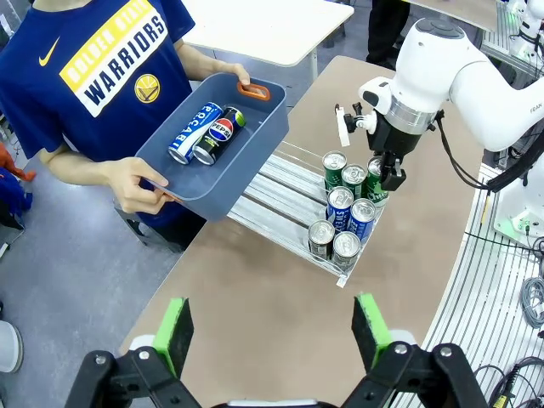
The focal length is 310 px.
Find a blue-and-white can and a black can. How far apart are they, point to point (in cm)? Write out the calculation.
Blue-and-white can: at (363, 208), depth ≈ 57.7 cm
Black can: at (225, 127), depth ≈ 56.7 cm
Gap in the image plane ≈ 30.7 cm
Depth gap = 57.7 - 56.7 = 1.0 cm
Straight-line distance = sqrt(gap in the image plane^2 + depth gap^2) = sqrt(30.7^2 + 1.0^2) = 30.7 cm
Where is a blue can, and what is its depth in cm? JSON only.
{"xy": [180, 149], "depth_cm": 56.1}
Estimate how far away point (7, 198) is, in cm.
177.7
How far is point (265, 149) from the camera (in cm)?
55.0
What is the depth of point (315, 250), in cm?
61.7
